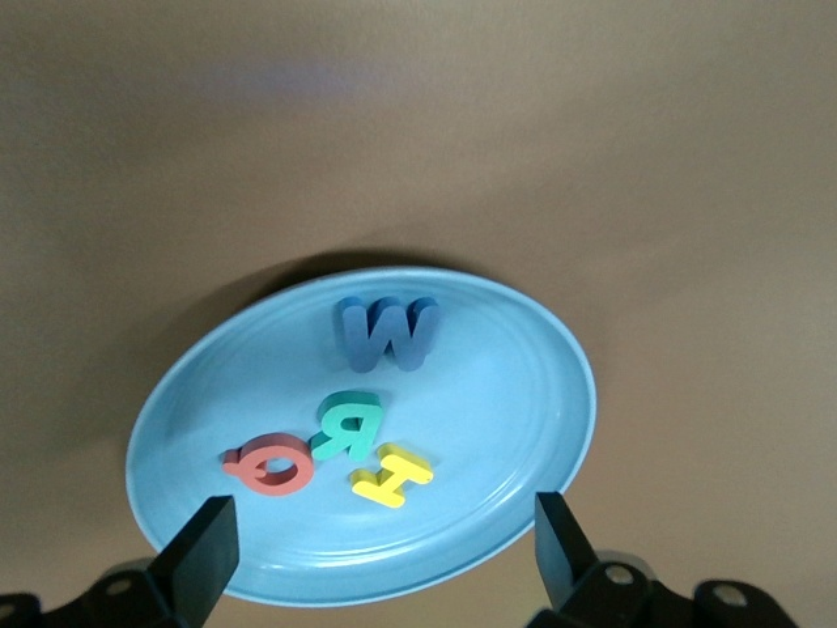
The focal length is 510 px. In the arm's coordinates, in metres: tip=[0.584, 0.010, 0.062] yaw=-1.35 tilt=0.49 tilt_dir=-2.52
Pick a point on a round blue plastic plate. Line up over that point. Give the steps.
Round blue plastic plate: pixel (498, 404)
Where the gripper would land: (363, 383)
Offset right in the picture ≈ 0.061 m
Offset up in the picture ≈ -0.024 m
Picture right, in the arm's axes = (cos(yaw), sin(yaw)) = (cos(-1.35), sin(-1.35)) = (0.219, -0.976)
Picture up, in the arm's axes = (-sin(yaw), cos(yaw)) = (0.976, 0.219)
Move = offset right × picture right + offset up × picture up = 0.061 × (0.219, -0.976) + (-0.024) × (0.976, 0.219) = (-0.010, -0.065) m
New position = tip + move = (0.584, 0.010) + (-0.010, -0.065) = (0.574, -0.055) m
Length of the move = √((-0.010)² + (-0.065)²) = 0.066 m
Already lined up (within 0.02 m)? 0.066 ≥ 0.02, so no
